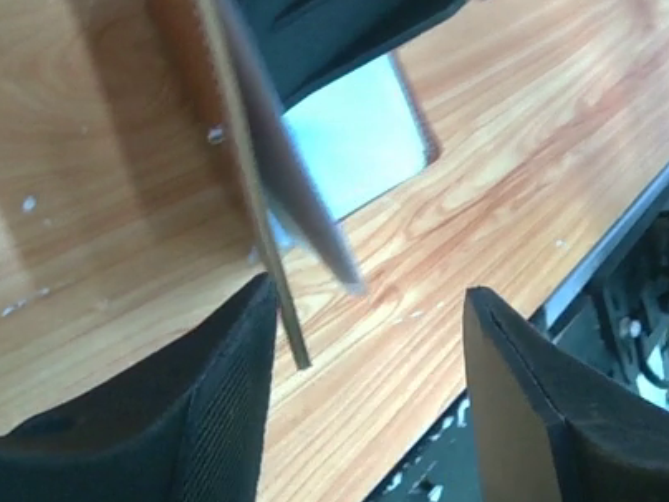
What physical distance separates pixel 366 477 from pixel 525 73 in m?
0.218

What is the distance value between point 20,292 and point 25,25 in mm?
66

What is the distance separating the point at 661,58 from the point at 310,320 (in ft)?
1.318

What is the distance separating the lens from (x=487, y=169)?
32.9 centimetres

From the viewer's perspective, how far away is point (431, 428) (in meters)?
0.290

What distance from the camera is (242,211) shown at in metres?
0.226

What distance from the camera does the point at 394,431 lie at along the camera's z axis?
0.273 metres

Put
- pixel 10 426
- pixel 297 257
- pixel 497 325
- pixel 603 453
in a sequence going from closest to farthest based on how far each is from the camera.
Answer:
pixel 603 453 → pixel 497 325 → pixel 10 426 → pixel 297 257

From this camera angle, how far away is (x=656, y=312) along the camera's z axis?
0.437 meters

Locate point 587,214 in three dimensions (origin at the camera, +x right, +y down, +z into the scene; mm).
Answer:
(146, -21, 403)

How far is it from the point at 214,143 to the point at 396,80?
6.6cm

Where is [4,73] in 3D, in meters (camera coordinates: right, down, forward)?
(-0.080, -0.043, 0.176)

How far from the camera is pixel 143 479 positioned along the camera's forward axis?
2.75 inches

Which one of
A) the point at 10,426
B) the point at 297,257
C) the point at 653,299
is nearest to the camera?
the point at 10,426

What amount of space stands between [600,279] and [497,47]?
14.8cm

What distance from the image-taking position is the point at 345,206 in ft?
0.752

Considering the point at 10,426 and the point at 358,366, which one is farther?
the point at 358,366

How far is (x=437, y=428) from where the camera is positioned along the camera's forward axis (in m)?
0.294

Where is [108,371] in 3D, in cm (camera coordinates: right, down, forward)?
(-5.9, 3.1, 19.3)

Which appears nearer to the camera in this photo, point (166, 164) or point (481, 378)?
point (481, 378)

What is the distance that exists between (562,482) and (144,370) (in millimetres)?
56

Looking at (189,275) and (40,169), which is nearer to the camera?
(40,169)

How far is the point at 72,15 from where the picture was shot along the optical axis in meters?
0.189
